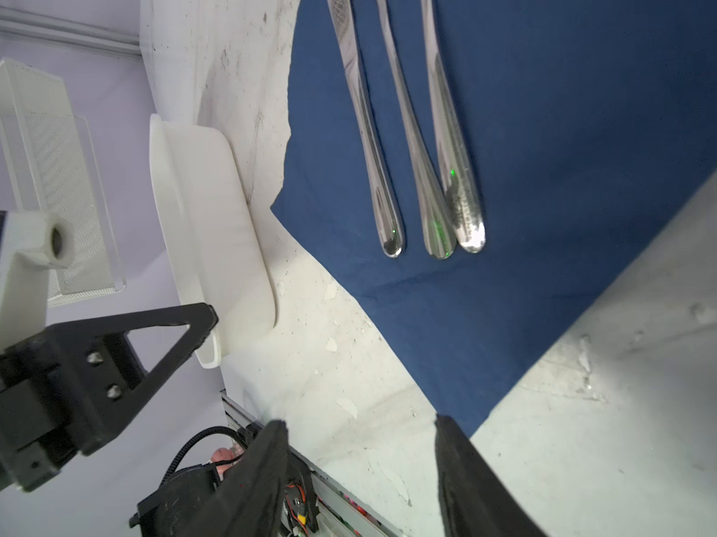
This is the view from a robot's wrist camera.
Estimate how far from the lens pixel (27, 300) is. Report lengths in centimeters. Around 18.3 centimeters.
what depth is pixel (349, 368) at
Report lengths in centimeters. Around 22.6 centimeters.
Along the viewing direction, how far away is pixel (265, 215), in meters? I'd estimate 0.291 meters.
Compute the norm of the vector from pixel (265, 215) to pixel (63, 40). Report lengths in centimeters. roughly 66.2 centimeters
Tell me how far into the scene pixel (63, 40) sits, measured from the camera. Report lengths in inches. About 22.3 inches from the camera.
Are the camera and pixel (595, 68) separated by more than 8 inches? no
